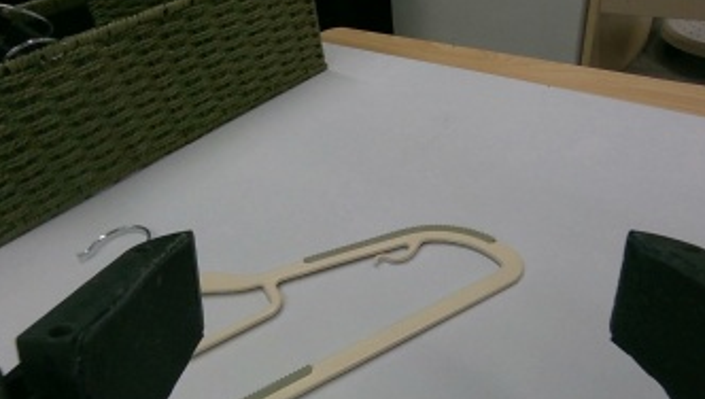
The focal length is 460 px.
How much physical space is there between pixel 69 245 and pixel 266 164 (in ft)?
0.54

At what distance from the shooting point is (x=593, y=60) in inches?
55.50

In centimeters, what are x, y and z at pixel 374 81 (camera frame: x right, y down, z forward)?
(2.4, -12.5, 49.6)

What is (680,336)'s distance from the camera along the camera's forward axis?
0.248 feet

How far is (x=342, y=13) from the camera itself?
145.0 cm

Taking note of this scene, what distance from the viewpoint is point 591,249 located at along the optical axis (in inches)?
10.31

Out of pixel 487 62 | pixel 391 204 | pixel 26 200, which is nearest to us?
pixel 391 204

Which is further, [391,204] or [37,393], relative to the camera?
[391,204]

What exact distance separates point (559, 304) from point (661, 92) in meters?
0.29

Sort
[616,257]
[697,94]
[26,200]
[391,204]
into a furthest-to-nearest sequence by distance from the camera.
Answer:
[697,94] > [26,200] > [391,204] > [616,257]

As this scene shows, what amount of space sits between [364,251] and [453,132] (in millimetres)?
155

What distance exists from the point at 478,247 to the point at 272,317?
12.9 centimetres

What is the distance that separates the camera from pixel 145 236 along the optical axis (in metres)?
0.35

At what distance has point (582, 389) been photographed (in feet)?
0.65

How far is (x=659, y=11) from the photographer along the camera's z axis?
1.22m

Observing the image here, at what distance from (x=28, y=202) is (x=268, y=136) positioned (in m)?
0.20

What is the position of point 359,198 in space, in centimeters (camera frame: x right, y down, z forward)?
(0.6, 0.0, 34.0)

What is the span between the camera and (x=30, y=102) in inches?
13.88

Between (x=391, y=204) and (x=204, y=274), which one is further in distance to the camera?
(x=391, y=204)

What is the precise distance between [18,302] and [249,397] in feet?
0.66

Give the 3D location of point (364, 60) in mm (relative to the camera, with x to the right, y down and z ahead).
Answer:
(14, -163, 551)

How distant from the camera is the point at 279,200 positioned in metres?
0.36

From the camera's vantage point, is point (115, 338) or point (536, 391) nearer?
point (115, 338)
